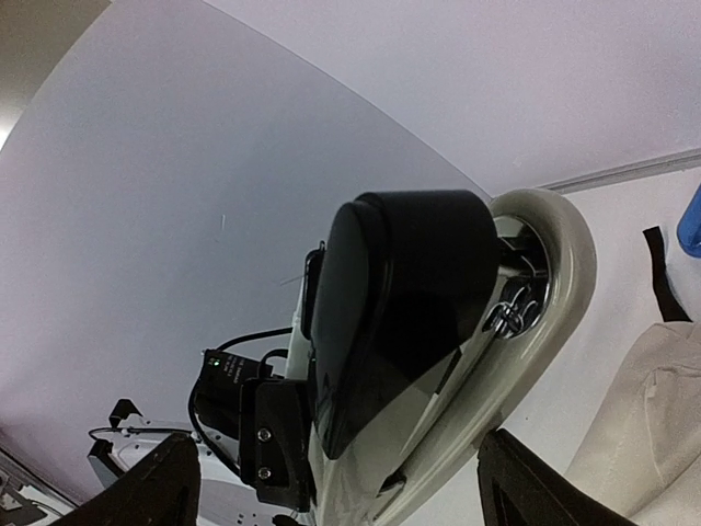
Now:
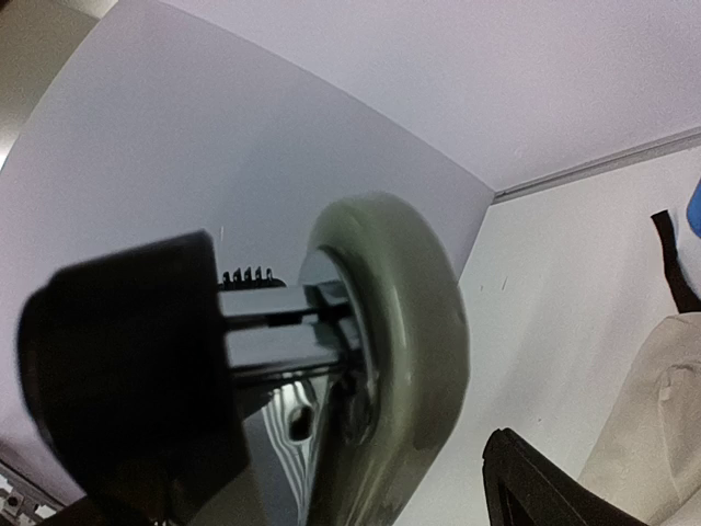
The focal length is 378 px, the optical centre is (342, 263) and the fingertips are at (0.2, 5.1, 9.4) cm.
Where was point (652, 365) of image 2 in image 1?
[639, 366]
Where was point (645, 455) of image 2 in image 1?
[631, 446]
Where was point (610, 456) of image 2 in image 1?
[598, 448]
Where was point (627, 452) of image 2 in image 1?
[614, 444]
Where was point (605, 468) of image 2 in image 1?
[592, 459]
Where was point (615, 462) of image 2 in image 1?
[602, 454]
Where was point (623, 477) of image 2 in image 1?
[610, 467]
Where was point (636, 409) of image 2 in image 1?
[624, 405]
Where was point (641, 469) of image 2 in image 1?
[627, 460]
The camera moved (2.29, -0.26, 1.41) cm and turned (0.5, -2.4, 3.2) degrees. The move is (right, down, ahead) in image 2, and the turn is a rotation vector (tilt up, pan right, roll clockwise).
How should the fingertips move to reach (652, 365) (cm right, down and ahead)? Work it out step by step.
Same point in image 1: (639, 366)
Lens distortion: too large to triangulate
Depth by eye: about 17.7 cm
Right of the camera: about 19.6 cm
Down from the camera: about 6.4 cm
From the fingertips = (right, down, depth) - fingertips = (19.6, 6.4, 17.7) - (0.2, 5.1, 9.4) = (19.4, 1.3, 8.3) cm
Is that point where the fingertips would close? no
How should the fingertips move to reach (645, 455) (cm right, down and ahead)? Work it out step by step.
Same point in image 1: (631, 446)
Lens distortion: too large to triangulate
Depth by eye: about 14.5 cm
Right of the camera: about 17.0 cm
Down from the camera: about 10.7 cm
From the fingertips = (right, down, depth) - fingertips = (17.0, 10.7, 14.5) - (0.2, 5.1, 9.4) = (16.8, 5.6, 5.1) cm
Is that point where the fingertips would close? no
